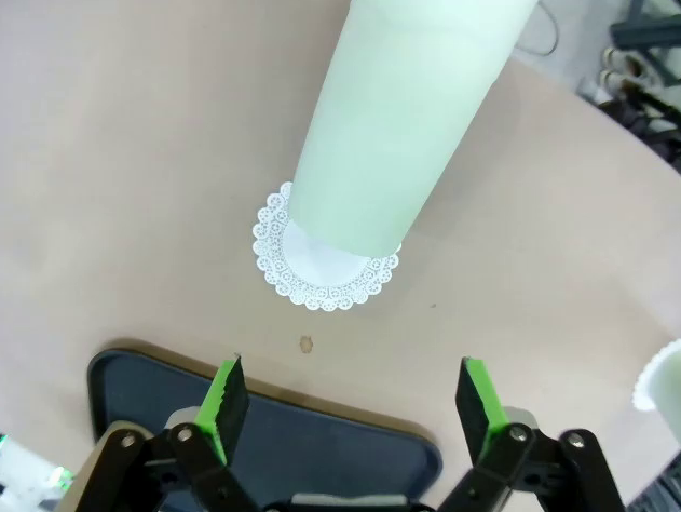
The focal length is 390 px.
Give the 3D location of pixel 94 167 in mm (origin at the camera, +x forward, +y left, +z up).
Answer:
(244, 179, 66)

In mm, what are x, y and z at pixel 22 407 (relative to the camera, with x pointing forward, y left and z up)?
(356, 407, -191)

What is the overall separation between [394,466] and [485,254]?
8.02 inches

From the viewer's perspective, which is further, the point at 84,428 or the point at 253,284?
the point at 84,428

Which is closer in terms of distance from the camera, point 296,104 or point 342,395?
point 296,104

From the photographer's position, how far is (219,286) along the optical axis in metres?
0.266

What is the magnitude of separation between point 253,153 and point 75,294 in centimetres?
20.5

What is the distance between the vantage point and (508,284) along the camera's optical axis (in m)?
0.246

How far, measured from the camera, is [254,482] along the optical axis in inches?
13.16

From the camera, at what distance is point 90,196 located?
25.1 centimetres

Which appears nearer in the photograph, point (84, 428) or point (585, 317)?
point (585, 317)

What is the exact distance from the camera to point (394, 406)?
29.0cm

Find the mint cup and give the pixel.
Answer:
(411, 117)

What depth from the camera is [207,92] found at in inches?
8.68

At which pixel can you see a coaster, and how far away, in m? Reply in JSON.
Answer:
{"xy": [319, 267], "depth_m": 0.255}

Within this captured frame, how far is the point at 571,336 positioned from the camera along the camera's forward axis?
255 millimetres

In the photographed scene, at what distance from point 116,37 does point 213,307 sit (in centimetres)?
20.8

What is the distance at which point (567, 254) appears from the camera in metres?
0.234
